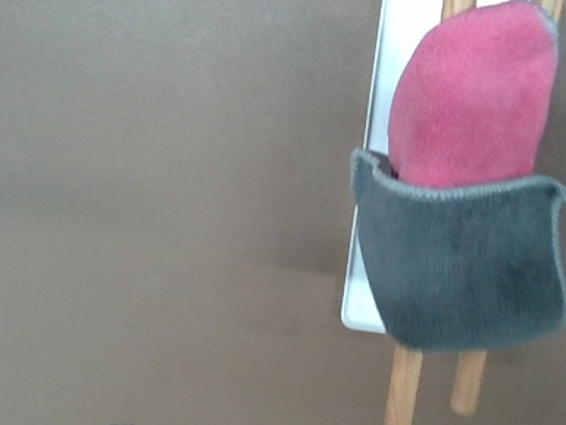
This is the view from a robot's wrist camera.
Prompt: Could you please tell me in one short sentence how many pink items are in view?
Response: There is one pink item in view.

Prompt: The cloth at 469,180 is how far from the camera (inches)?
Response: Approx. 10.1 in.

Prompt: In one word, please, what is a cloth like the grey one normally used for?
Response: Cleaning

Prompt: What depth does the camera see the spot at 84,405 at (inches)?
Response: Approx. 18.8 in.

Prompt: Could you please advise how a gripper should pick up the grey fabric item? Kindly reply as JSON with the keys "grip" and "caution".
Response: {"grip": "Pinch a fold or a loose edge of the fabric and lift slowly", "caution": "Avoid catching the wooden sticks or the white object beneath it"}

